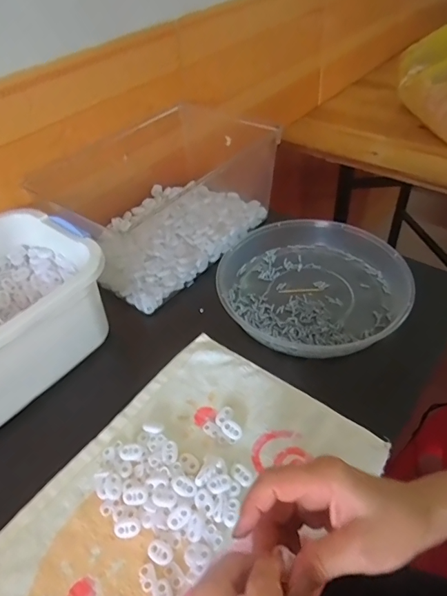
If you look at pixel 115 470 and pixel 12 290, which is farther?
pixel 12 290

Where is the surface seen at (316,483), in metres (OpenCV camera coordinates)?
(0.061, 0.122, 0.276)

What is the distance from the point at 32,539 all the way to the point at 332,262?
0.472m

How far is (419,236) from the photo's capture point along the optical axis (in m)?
1.589

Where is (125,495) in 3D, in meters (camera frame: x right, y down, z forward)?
(-0.086, 0.174, 0.369)

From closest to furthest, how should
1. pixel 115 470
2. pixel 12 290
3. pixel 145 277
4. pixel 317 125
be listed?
1. pixel 115 470
2. pixel 12 290
3. pixel 145 277
4. pixel 317 125

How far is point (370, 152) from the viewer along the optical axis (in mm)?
868

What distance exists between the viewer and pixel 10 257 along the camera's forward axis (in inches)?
20.94

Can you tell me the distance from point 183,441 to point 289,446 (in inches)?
4.09

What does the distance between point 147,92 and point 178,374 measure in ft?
1.511

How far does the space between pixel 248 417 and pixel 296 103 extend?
895mm

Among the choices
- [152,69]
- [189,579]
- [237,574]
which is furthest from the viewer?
[152,69]

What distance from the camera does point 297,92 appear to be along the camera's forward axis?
1036 millimetres

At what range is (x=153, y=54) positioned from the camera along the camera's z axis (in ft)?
2.118

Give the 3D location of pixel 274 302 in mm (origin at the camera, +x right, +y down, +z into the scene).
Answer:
(66, 6, 541)

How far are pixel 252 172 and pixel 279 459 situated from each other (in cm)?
44.2

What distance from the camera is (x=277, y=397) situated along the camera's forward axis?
17.27 inches

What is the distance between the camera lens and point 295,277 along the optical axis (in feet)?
1.886

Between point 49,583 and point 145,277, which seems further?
point 145,277

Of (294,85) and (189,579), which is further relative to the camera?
(294,85)

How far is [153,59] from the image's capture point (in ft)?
2.139

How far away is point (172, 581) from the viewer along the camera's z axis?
1.079 ft

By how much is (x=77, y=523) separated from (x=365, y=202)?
152.8cm
